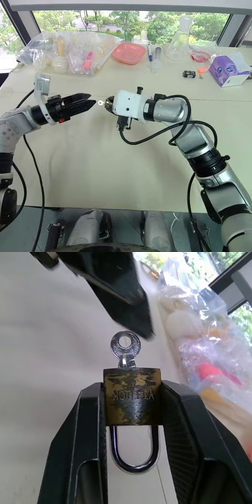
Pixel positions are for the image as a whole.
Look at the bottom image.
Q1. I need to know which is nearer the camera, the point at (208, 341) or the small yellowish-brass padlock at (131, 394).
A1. The small yellowish-brass padlock at (131, 394).

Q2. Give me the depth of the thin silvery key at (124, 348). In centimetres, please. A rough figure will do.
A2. 11 cm.

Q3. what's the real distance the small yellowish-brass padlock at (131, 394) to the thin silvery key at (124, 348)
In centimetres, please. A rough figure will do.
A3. 2 cm.

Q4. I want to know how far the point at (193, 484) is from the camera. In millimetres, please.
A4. 64 mm.

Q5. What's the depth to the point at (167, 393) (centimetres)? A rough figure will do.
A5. 9 cm.

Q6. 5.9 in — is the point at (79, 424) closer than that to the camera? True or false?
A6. True.

